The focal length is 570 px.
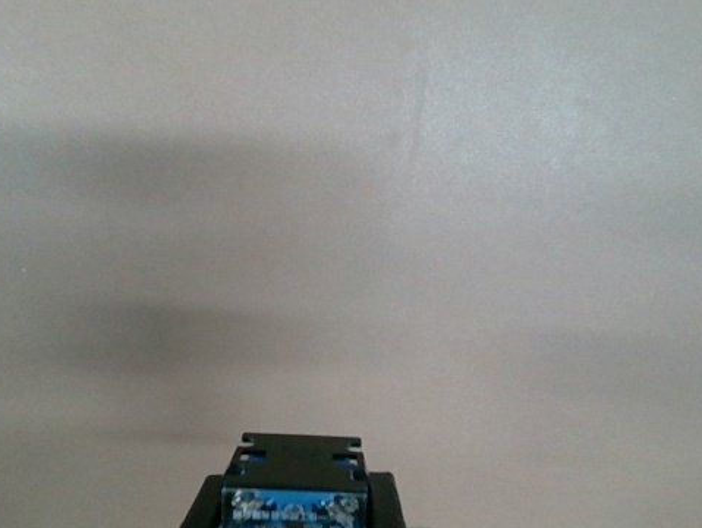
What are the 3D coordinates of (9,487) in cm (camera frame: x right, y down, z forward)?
(-20.9, 13.6, 33.1)

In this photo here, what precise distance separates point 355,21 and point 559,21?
10.1cm

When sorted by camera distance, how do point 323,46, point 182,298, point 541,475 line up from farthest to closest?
point 541,475 → point 182,298 → point 323,46

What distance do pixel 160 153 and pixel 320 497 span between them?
224 mm

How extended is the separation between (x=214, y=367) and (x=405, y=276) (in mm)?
120

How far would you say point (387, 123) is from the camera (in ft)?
0.970

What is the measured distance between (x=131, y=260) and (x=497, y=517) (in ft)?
0.880

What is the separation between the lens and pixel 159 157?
11.63 inches

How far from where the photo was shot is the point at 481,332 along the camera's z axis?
321 mm

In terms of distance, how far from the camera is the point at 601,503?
0.348 meters

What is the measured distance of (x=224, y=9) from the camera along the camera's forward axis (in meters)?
0.282

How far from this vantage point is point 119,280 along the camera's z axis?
12.13 inches

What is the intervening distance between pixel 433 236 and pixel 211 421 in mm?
166

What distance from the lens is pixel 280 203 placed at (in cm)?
30.2

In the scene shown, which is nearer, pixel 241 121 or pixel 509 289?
pixel 241 121

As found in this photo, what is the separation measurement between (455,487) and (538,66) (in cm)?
24.3

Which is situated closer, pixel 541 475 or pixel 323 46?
pixel 323 46

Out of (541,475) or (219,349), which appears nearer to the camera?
(219,349)

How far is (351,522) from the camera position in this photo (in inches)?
4.81

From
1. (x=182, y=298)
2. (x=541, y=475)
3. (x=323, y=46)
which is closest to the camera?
(x=323, y=46)

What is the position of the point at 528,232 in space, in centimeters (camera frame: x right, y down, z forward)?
(9.6, -1.7, 31.0)

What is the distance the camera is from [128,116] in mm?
291

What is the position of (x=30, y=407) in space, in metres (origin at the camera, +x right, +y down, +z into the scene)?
(-0.188, 0.084, 0.321)
